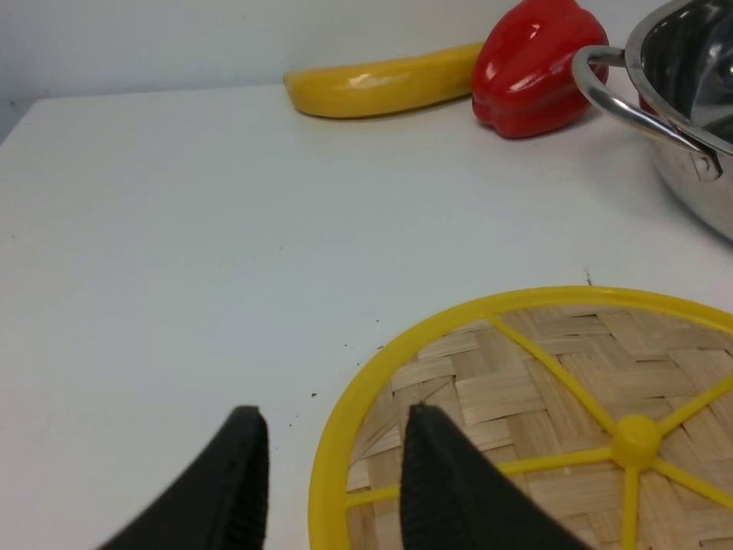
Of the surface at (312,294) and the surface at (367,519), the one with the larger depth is the surface at (312,294).
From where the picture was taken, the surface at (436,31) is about 52 centimeters away.
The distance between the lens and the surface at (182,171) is 45 centimeters.
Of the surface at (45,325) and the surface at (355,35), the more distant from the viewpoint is the surface at (355,35).
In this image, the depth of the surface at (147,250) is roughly 39 centimeters.
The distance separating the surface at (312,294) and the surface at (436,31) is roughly 27 centimeters.
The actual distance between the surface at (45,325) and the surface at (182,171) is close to 15 centimeters.
